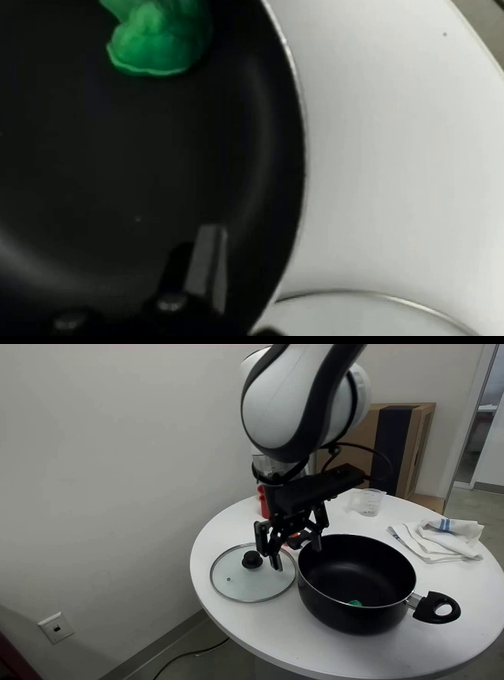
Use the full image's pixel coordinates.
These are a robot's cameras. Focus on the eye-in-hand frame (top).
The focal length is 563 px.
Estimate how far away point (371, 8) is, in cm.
30.6
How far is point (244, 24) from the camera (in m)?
0.289
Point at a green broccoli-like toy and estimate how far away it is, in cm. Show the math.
Pixel: (159, 35)
Opposite edges: (114, 27), (209, 11)
Span in the image = √((209 − 114)² + (27 − 11)²) = 96 px
True span ≈ 4.7 cm
Depth = focal length × true span / span in the image = 563 × 4.7 / 96 = 27.6 cm
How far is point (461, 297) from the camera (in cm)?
33.2
